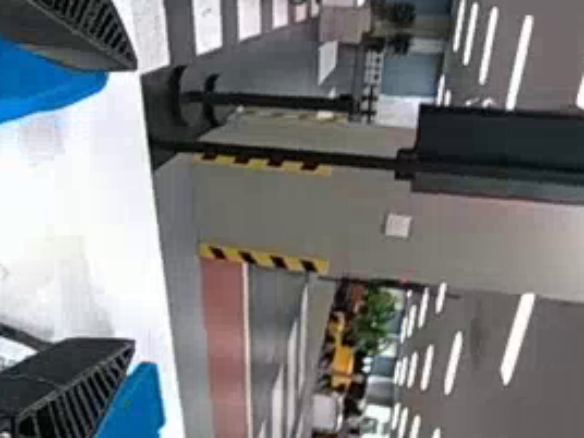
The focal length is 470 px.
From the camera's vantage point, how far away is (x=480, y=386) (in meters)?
6.088

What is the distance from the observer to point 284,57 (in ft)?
14.582

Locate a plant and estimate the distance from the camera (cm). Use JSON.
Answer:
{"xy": [378, 314], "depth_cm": 1105.6}

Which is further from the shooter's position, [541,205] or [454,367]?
[454,367]

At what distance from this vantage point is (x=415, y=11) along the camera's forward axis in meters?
10.997

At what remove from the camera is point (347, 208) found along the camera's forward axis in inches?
100.71

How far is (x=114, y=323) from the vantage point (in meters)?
0.600

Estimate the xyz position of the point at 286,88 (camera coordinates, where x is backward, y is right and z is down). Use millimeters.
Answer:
(-4728, -49, -1322)

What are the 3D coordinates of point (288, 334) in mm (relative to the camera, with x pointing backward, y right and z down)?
(-6398, -34, 1553)

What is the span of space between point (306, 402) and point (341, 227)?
22.545 feet

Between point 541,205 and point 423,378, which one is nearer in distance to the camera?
point 541,205

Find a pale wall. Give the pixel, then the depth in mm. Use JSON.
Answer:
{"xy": [500, 249], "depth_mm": 2474}

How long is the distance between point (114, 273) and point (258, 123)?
2522 millimetres

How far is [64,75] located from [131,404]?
1.254ft

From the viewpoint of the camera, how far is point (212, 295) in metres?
3.248

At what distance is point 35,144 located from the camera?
0.431 m

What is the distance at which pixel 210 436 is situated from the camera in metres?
3.647

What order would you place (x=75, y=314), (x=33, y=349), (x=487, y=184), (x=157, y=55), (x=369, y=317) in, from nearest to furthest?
1. (x=33, y=349)
2. (x=75, y=314)
3. (x=487, y=184)
4. (x=157, y=55)
5. (x=369, y=317)

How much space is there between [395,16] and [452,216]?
10243 mm
